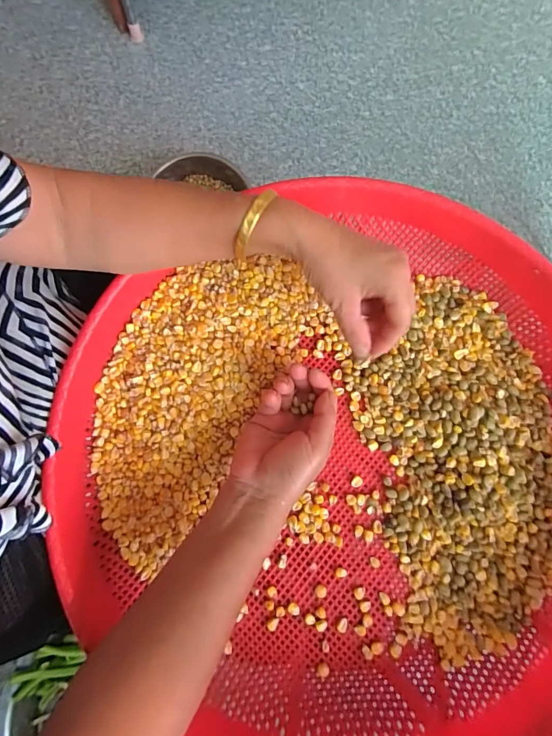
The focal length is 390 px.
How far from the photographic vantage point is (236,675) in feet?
1.183

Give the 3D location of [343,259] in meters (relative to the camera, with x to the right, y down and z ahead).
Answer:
(0.047, -0.080, 0.278)

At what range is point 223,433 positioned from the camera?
371 millimetres

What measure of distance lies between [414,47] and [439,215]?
0.835 meters

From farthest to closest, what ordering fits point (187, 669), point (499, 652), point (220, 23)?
point (220, 23) → point (499, 652) → point (187, 669)

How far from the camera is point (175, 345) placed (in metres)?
0.365

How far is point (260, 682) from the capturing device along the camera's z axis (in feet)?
1.183

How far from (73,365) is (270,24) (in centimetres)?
98.6

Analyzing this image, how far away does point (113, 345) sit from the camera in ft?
1.198

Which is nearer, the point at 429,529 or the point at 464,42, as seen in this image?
the point at 429,529

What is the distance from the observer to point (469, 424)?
1.195 ft

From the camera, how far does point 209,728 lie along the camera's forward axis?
0.322 m

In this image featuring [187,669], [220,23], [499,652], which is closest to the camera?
[187,669]

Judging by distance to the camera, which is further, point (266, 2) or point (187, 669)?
point (266, 2)

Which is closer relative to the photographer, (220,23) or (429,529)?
(429,529)

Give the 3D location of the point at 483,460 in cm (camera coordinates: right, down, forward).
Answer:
(18.1, 7.8, 36.2)

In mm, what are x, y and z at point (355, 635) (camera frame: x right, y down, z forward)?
(66, 224, 363)

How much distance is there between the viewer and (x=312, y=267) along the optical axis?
0.936 ft

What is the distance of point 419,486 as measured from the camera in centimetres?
37.4

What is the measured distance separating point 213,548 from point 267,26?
1094 millimetres

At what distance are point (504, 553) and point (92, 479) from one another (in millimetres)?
366

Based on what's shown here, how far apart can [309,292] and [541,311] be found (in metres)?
0.212

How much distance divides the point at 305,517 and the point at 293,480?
0.079 metres
